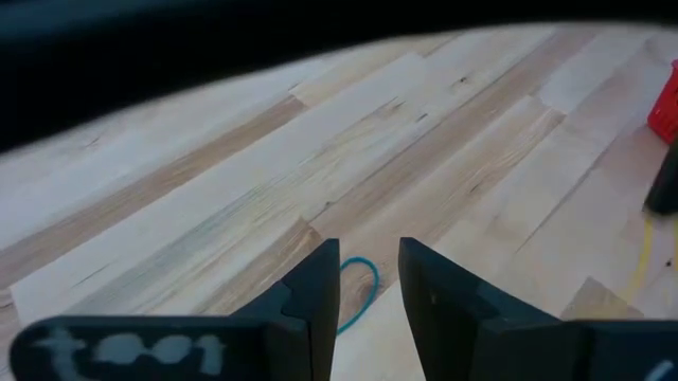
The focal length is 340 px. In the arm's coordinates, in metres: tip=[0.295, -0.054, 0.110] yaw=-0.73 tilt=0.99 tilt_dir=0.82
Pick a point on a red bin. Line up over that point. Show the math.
Red bin: pixel (658, 121)
Spot straight below the gripper: (351, 346)
Error right in the picture ~ 0.280 m
Error up in the picture ~ 0.188 m
Picture right, in the arm's axes = (cos(yaw), sin(yaw)) = (cos(-0.73), sin(-0.73)) = (0.745, -0.667)
Picture up, in the arm's axes = (-sin(yaw), cos(yaw)) = (0.667, 0.745)
Move = error right * picture right + error up * picture up = 0.280 * (0.745, -0.667) + 0.188 * (0.667, 0.745) = (0.334, -0.047) m
Goal = tip + move = (0.295, -0.054) + (0.334, -0.047) = (0.629, -0.101) m
Length of the move = sqrt(0.334**2 + (-0.047)**2) = 0.337 m
Lined up before moving (within 0.02 m)? 0.337 >= 0.02, so no
